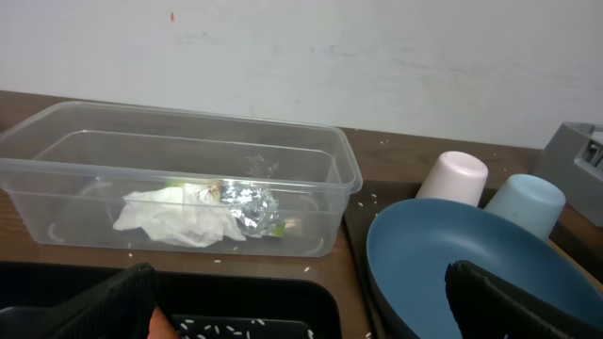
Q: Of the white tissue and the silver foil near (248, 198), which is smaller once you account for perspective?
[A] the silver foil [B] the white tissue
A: A
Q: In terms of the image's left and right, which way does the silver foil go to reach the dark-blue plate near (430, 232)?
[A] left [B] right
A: B
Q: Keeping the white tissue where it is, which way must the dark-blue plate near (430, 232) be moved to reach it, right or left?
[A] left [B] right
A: A
